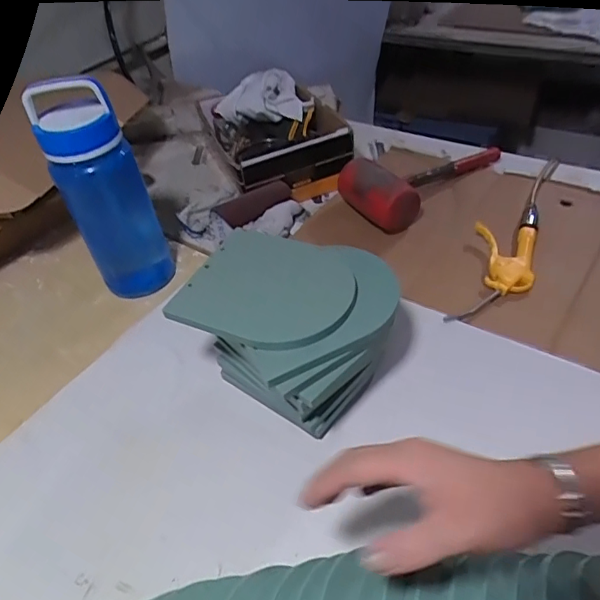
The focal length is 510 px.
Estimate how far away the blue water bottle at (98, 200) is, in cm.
66.3
